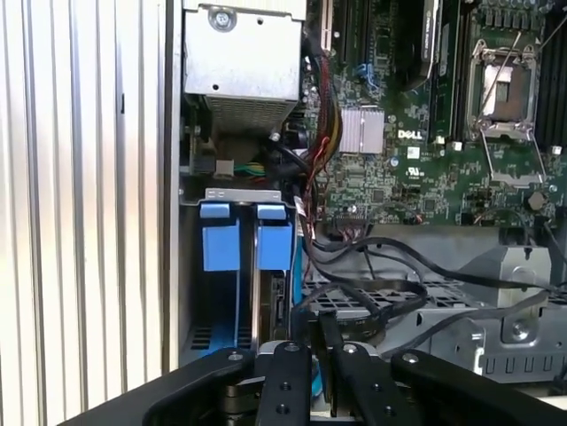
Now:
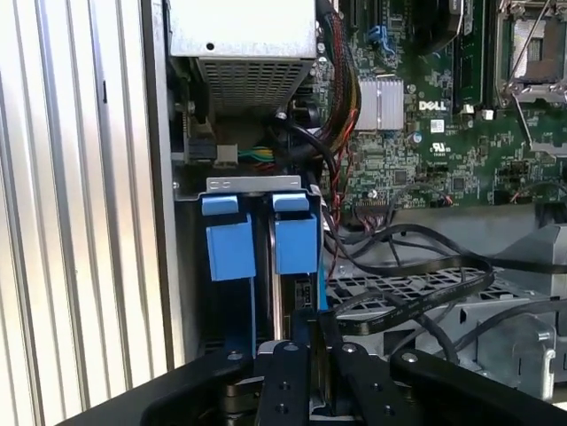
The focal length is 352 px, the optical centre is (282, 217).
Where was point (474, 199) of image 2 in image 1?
[443, 219]
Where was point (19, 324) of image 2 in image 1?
[32, 302]
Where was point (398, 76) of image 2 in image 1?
[380, 107]
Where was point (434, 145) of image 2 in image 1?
[410, 169]
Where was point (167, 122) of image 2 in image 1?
[178, 143]
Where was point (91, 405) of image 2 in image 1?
[89, 379]
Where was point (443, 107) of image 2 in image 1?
[419, 137]
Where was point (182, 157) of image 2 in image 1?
[188, 170]
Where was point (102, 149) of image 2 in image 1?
[116, 153]
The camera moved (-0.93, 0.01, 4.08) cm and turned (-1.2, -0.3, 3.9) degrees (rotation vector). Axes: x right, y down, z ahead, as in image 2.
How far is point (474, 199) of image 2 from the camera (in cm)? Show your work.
Same point in image 1: (443, 219)
Lens distortion: small
With the camera's turn undone = (443, 219) rotated by (1.2, 0.3, -3.9) degrees = (445, 201)
Parallax in x = 445 - 474 = -29 px
Pixels from centre = 445 - 282 = 163 px
Depth = (focal length × move right - pixels from centre × move ahead) / parallax = (352 × (-0.93) - 163 × 4.08) / (-29) = (-327.36 - 665.04) / (-29) = -992.4 / (-29) = 34.2 cm
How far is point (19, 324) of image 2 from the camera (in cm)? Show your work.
Same point in image 1: (32, 302)
Lens distortion: small
With the camera's turn undone = (32, 302) rotated by (1.2, 0.3, -3.9) degrees = (42, 311)
Parallax in x = 42 - 19 = 23 px
Pixels from centre = 42 - 282 = -240 px
Depth = (focal length × move right - pixels from centre × move ahead) / parallax = (352 × (-0.93) - (-240) × 4.08) / 23 = (-327.36 - (-979.2)) / 23 = 651.84 / 23 = 28.3 cm
